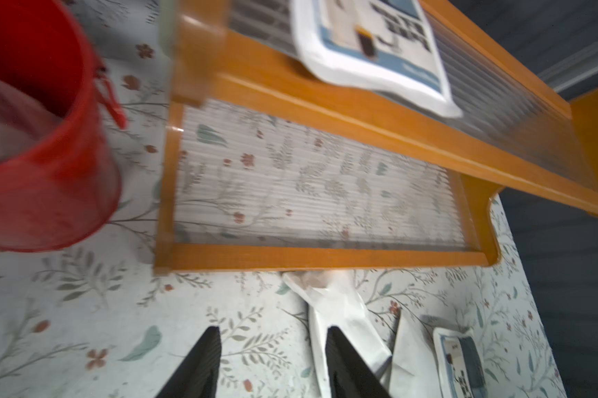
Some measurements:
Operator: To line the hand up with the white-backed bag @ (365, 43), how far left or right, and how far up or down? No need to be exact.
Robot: right 36 mm; up 100 mm
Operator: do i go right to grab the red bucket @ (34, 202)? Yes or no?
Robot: no
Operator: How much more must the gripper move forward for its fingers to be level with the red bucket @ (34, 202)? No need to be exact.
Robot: around 30 mm
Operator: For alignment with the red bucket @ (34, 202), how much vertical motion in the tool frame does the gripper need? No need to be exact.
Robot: up 43 mm
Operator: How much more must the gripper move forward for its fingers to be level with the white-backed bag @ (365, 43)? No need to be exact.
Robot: around 43 mm
